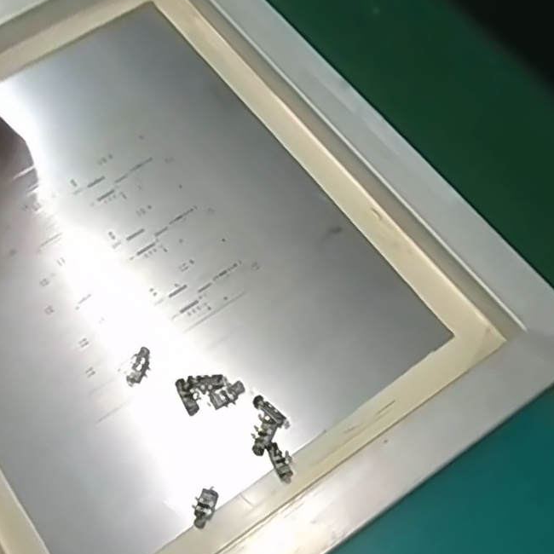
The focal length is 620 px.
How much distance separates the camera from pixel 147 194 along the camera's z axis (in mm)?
485

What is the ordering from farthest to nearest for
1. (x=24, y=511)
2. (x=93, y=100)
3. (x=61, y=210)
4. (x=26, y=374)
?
(x=93, y=100) → (x=61, y=210) → (x=26, y=374) → (x=24, y=511)

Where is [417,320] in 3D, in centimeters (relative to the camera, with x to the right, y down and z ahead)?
(9.7, 3.1, 43.2)

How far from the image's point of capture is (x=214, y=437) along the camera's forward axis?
1.290ft

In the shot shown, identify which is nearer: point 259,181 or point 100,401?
point 100,401

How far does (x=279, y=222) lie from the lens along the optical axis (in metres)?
0.466

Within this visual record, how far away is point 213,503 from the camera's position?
1.208ft

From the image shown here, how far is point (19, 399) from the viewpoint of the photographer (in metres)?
0.415

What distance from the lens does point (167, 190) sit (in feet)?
1.597

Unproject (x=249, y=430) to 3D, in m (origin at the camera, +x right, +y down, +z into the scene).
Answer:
(-0.018, 0.100, 0.389)

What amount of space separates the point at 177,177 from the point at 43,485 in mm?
245

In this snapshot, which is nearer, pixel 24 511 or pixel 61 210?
pixel 24 511

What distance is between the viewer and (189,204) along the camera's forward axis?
47.9cm

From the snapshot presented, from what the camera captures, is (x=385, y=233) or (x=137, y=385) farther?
(x=385, y=233)

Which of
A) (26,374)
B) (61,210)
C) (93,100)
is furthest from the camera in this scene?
(93,100)

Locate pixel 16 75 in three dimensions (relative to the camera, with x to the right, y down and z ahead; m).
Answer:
(-0.224, -0.169, 0.566)

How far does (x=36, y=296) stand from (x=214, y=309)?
0.424 ft

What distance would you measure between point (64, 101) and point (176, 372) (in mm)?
258

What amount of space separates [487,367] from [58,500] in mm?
285

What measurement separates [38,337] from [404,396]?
255 mm

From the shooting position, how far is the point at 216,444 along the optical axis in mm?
391

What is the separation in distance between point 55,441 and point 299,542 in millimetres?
175

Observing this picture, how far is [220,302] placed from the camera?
0.441 meters
